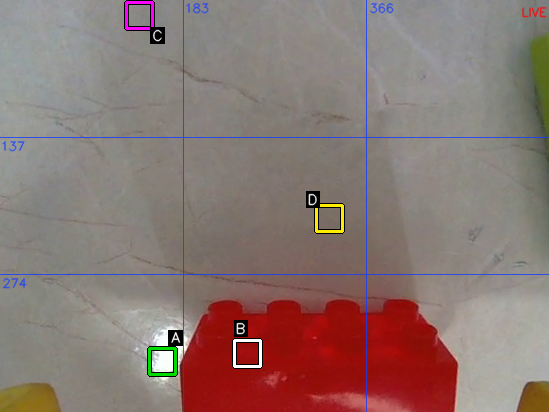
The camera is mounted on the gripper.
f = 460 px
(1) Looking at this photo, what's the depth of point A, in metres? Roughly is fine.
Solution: 0.13 m
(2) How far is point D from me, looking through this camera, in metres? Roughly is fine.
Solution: 0.13 m
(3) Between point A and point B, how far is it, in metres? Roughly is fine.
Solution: 0.04 m
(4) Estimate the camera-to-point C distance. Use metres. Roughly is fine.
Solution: 0.12 m
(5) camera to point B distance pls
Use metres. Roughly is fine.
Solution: 0.10 m
